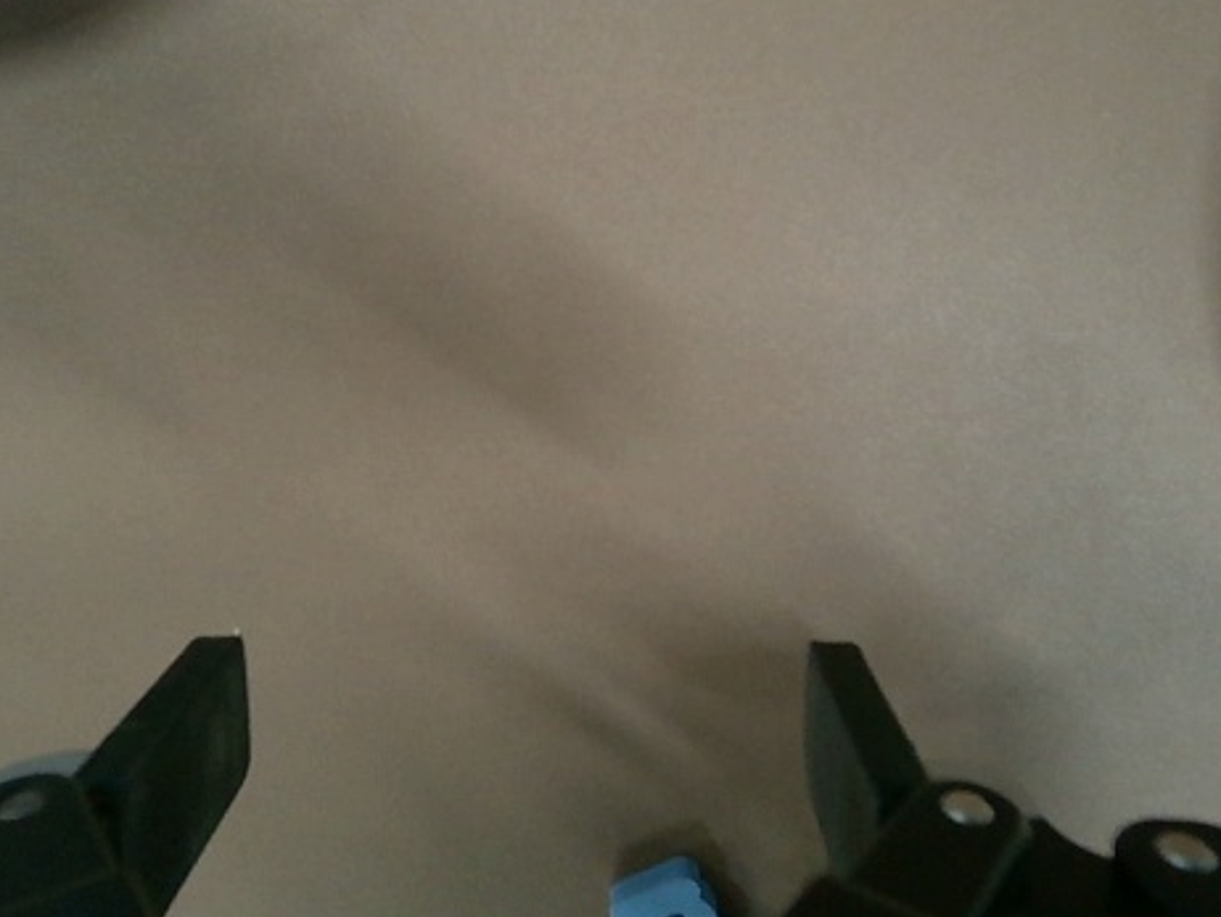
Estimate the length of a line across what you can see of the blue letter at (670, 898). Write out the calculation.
Physical size ≈ 2.8 cm
Opposite edges: (609, 898), (720, 898)
Apparent size = 720 - 609 = 111 px
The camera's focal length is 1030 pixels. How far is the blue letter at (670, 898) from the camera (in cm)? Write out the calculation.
Depth = focal length × physical size / apparent size = 1030 × 2.8 / 111 = 26.0 cm
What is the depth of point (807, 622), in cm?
24.3
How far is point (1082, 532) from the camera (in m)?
0.237
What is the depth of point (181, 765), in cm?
12.7
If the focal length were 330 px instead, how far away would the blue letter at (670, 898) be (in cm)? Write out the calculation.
Depth = focal length × physical size / apparent size = 330 × 2.8 / 111 = 8.3 cm
